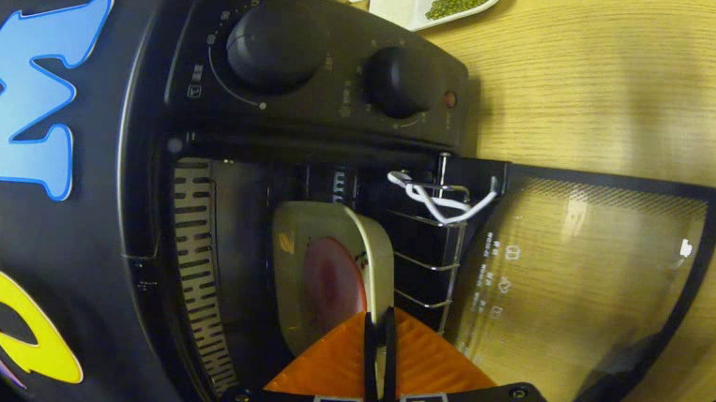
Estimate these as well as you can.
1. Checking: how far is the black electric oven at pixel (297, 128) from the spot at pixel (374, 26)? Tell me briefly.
6.8 cm or so.
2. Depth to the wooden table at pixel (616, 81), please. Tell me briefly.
Estimated at 10.3 cm.
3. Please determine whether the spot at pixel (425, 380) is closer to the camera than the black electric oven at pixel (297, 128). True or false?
True.
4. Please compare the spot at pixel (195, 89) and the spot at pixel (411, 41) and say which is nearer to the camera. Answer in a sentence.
That's the spot at pixel (195, 89).
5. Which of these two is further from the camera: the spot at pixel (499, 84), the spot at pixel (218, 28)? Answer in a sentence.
The spot at pixel (499, 84) is further away.
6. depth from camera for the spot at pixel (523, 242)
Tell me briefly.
16.6 cm.
